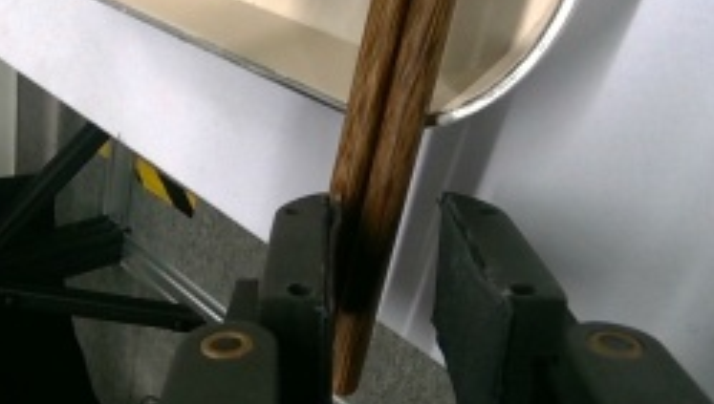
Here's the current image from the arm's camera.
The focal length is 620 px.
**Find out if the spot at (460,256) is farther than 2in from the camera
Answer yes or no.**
Yes

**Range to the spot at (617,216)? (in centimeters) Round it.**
The depth is 11cm.

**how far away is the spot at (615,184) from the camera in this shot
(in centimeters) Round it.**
11cm, roughly.

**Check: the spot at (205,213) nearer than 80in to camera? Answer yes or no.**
Yes

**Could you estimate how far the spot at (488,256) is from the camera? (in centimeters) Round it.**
I'd say 8cm.

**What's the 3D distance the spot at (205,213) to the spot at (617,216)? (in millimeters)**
Just about 1087mm.

